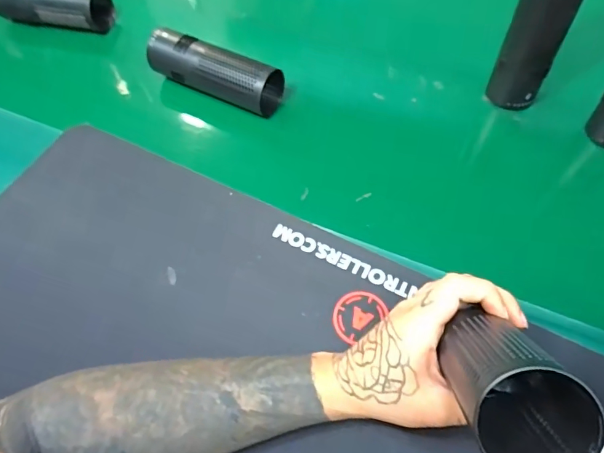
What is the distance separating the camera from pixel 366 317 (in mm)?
375

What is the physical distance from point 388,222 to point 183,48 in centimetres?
33.9

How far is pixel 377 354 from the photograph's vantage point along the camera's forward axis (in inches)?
11.49

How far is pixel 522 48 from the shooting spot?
0.450 meters

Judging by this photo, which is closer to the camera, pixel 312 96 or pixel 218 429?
pixel 218 429

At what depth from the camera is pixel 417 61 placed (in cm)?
54.7

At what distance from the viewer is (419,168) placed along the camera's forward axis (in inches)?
21.98

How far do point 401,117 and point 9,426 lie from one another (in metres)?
0.480

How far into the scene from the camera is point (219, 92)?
53.5 centimetres

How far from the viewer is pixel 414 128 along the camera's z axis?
53.9 cm

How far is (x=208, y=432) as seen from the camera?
0.287 metres

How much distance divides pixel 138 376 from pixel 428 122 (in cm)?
42.9

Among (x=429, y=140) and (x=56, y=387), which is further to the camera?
(x=429, y=140)

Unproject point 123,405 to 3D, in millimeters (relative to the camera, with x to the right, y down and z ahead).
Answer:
(-117, 117, 282)

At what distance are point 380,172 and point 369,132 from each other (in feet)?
0.177

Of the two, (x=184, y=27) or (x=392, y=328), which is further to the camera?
(x=184, y=27)

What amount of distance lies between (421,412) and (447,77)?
0.409m

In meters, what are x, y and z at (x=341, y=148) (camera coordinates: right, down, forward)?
(0.051, -0.102, 0.563)

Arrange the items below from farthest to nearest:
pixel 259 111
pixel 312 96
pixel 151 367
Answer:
pixel 312 96 > pixel 259 111 > pixel 151 367

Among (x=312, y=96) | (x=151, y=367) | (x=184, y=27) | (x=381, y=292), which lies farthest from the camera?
(x=184, y=27)

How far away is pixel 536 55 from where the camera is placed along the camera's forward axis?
1.473ft

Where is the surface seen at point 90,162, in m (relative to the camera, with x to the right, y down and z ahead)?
(-0.234, -0.071, 0.476)

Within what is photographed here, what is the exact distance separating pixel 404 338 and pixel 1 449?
9.79 inches
